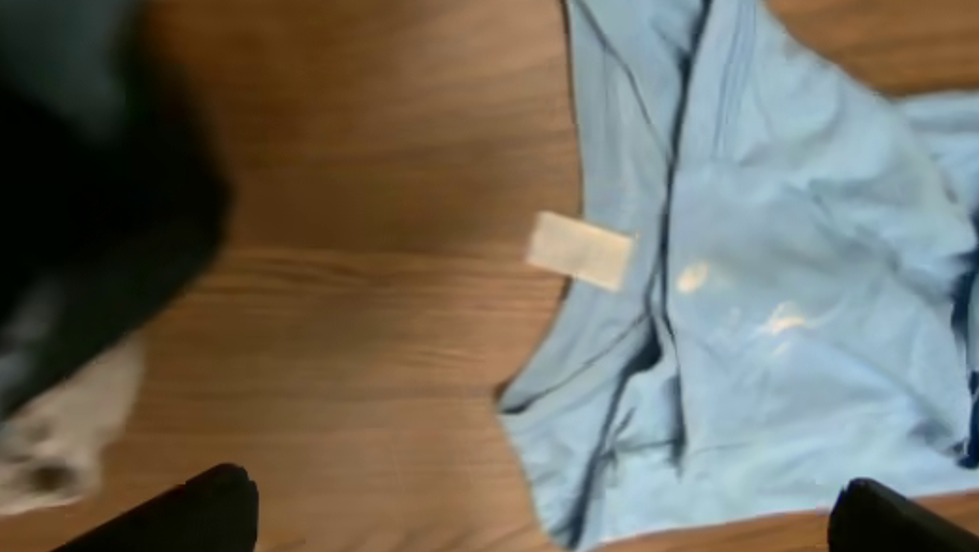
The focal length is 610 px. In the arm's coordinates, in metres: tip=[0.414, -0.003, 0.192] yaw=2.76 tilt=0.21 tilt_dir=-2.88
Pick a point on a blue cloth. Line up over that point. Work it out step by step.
Blue cloth: pixel (756, 378)
Going straight down, the gripper lands at: (475, 216)
Error right in the image ≈ 0.148 m
Error up in the image ≈ -0.093 m
Image right, in the arm's axes = (cos(yaw), sin(yaw)) = (cos(2.76), sin(2.76)) = (-0.928, 0.372)
Image up, in the arm's axes = (-sin(yaw), cos(yaw)) = (-0.372, -0.928)
Move = error right · image right + error up · image up = 0.148 · (-0.928, 0.372) + (-0.093) · (-0.372, -0.928) = (-0.103, 0.141) m
Goal = tip + move = (0.414, -0.003) + (-0.103, 0.141) = (0.311, 0.138) m
Length of the move = √((-0.103)² + 0.141²) = 0.175 m
Lined up before the move (within 0.02 m)? 0.175 ≥ 0.02, so no
